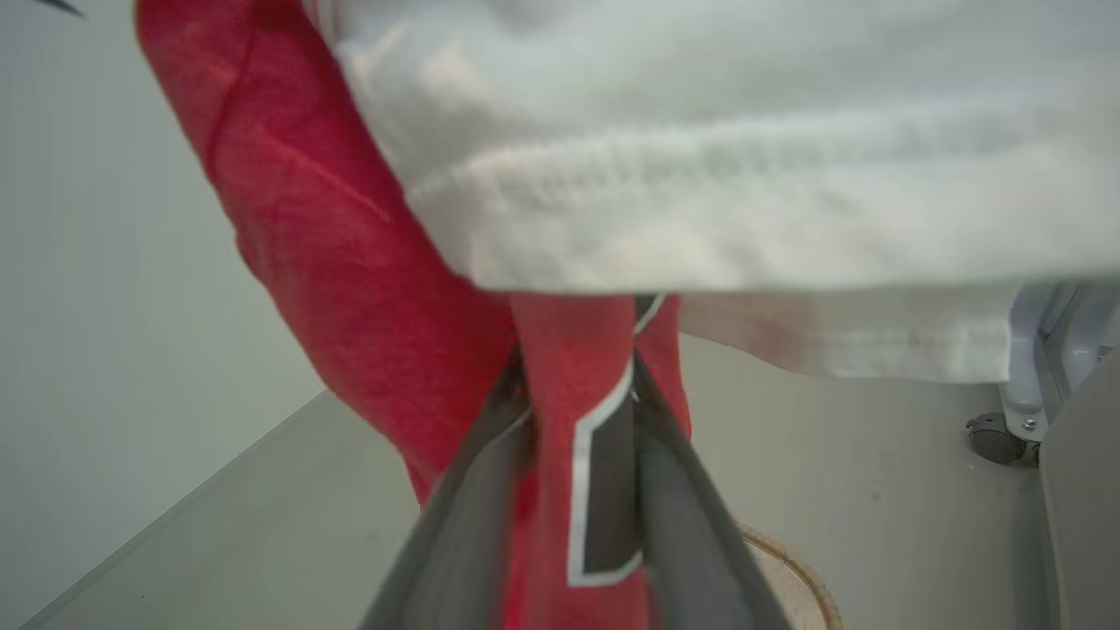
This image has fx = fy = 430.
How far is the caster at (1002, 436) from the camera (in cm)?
53.3
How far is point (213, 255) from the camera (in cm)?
58.9
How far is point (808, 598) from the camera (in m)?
0.324
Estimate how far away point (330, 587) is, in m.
0.557
